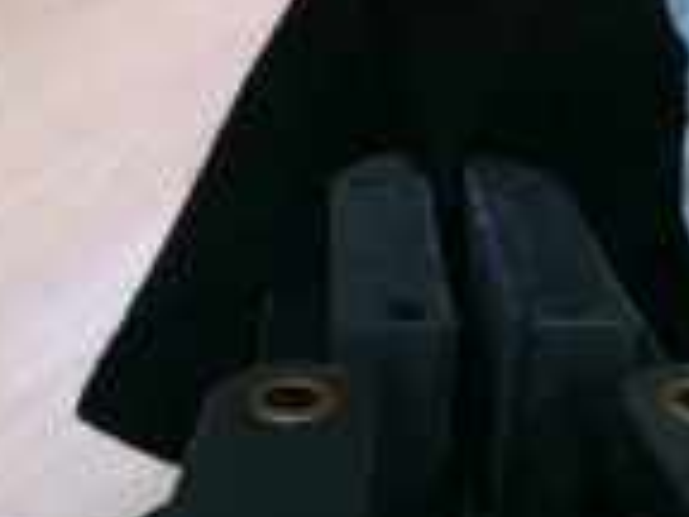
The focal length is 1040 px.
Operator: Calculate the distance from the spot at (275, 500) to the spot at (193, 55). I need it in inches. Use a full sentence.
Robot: Measured in 3D, the distance from the spot at (275, 500) to the spot at (193, 55) is 12.6 inches.
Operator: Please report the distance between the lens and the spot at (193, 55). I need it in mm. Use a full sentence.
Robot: The camera is separated from the spot at (193, 55) by 370 millimeters.
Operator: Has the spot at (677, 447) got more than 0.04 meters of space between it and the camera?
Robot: Yes
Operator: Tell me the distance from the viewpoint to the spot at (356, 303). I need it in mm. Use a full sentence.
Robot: The z-distance from the camera to the spot at (356, 303) is 87 millimeters.
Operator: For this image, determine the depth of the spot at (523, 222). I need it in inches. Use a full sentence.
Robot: Relative to the camera, the spot at (523, 222) sits at a depth of 3.9 inches.
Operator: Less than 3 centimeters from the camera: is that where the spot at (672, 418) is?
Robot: No
